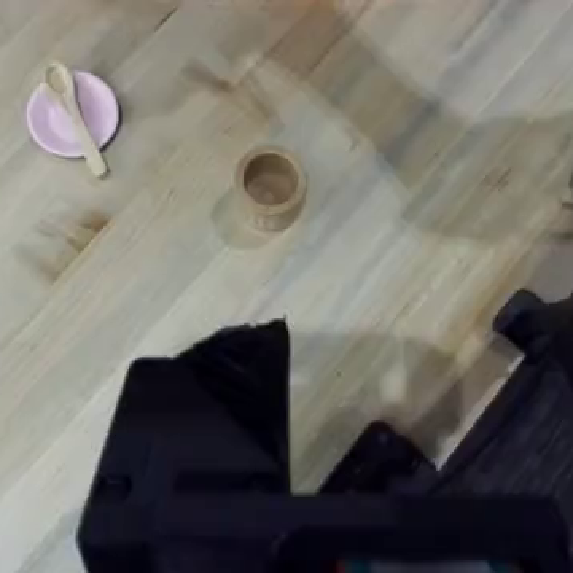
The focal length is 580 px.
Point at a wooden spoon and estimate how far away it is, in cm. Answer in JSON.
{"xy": [59, 77], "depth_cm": 51.1}
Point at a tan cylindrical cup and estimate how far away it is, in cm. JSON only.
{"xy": [268, 175], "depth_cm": 48.4}
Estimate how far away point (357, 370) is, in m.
0.50
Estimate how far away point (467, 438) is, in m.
0.52
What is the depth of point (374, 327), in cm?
50.7
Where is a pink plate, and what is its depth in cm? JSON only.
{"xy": [48, 120], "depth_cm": 51.2}
